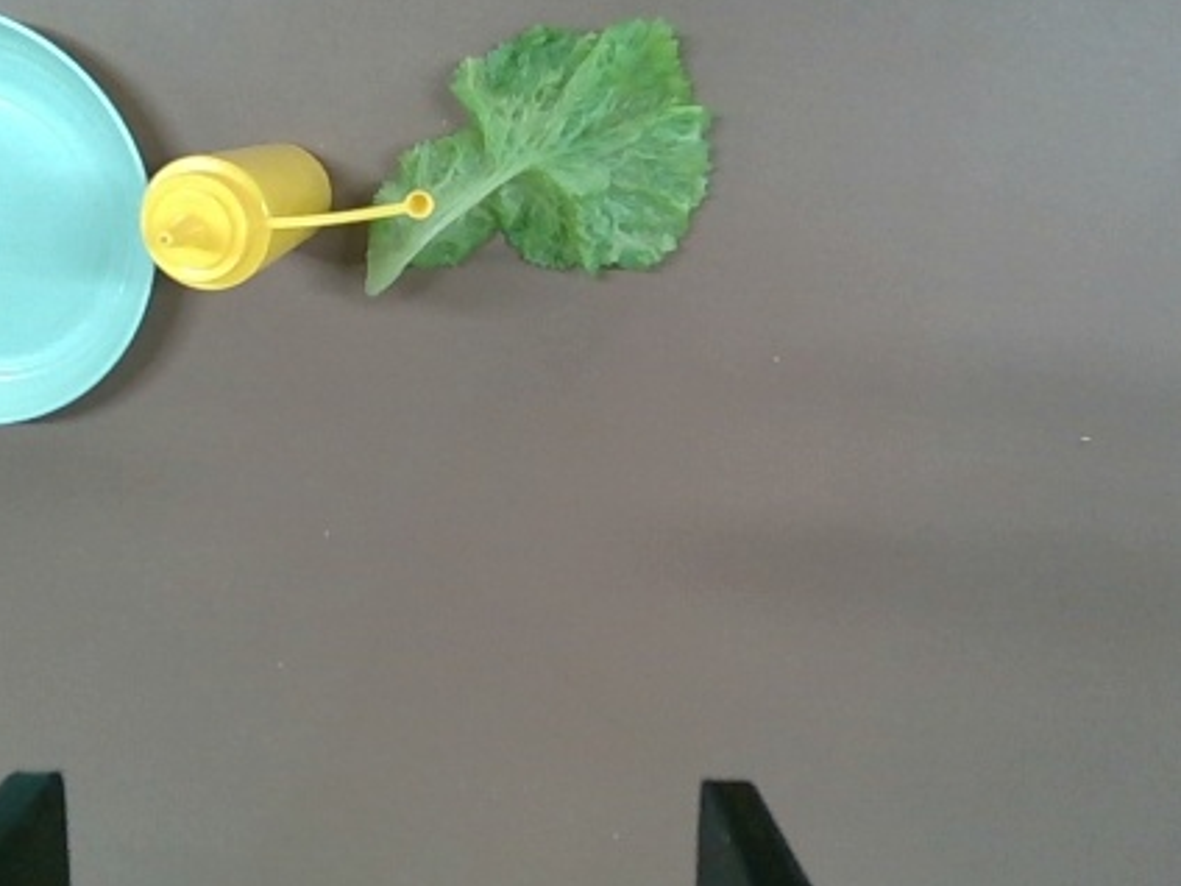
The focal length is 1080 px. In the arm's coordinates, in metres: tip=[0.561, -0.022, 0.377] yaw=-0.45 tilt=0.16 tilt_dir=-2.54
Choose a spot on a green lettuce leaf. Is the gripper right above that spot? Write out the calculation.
Green lettuce leaf: at (572, 149)
Spot straight below the gripper: (495, 338)
Gap right in the image ≈ 0.035 m
Gap up in the image ≈ 0.091 m
Image right, in the arm's axes = (cos(yaw), sin(yaw)) = (cos(-0.45), sin(-0.45)) = (0.900, -0.435)
Image up, in the arm's axes = (-sin(yaw), cos(yaw)) = (0.435, 0.900)
Move = gap right · image right + gap up · image up = 0.035 · (0.900, -0.435) + 0.091 · (0.435, 0.900) = (0.071, 0.067) m
Target = tip + move = (0.561, -0.022) + (0.071, 0.067) = (0.632, 0.045) m
Distance to move = √(0.071² + 0.067²) = 0.098 m
Lined up (within 0.02 m)? 0.098 ≥ 0.02, so no
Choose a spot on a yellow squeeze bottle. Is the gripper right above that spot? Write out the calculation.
Yellow squeeze bottle: at (235, 215)
Spot straight below the gripper: (495, 338)
Gap right in the image ≈ -0.084 m
Gap up in the image ≈ 0.072 m
Image right, in the arm's axes = (cos(yaw), sin(yaw)) = (cos(-0.45), sin(-0.45)) = (0.900, -0.435)
Image up, in the arm's axes = (-sin(yaw), cos(yaw)) = (0.435, 0.900)
Move = gap right · image right + gap up · image up = -0.084 · (0.900, -0.435) + 0.072 · (0.435, 0.900) = (-0.044, 0.101) m
Target = tip + move = (0.561, -0.022) + (-0.044, 0.101) = (0.517, 0.079) m
Distance to move = √((-0.044)² + 0.101²) = 0.110 m
Lined up (within 0.02 m)? 0.110 ≥ 0.02, so no
